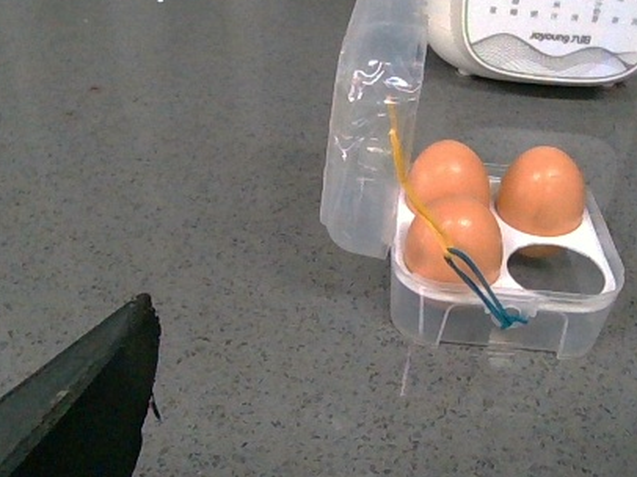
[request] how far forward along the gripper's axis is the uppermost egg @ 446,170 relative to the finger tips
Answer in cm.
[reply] 17.8 centimetres
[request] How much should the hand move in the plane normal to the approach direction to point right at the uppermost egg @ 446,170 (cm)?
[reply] Right by 3.3 centimetres, down by 6.9 centimetres
